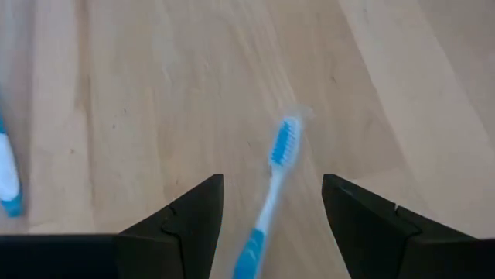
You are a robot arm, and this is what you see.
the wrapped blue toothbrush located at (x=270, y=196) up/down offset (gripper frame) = down by 24 mm
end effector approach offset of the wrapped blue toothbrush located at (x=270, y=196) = 26 mm
